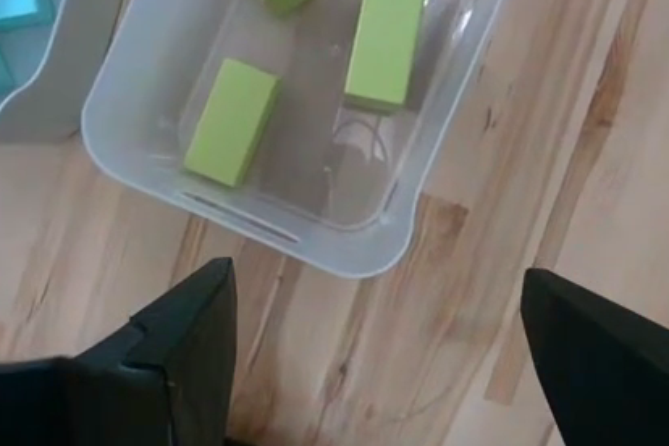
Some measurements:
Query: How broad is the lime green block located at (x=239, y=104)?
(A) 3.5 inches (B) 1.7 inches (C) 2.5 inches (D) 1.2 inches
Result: (D) 1.2 inches
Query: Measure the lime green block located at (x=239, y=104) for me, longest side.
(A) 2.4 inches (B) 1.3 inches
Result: (A) 2.4 inches
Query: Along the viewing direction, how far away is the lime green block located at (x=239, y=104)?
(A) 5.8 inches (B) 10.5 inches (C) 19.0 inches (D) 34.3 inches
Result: (B) 10.5 inches
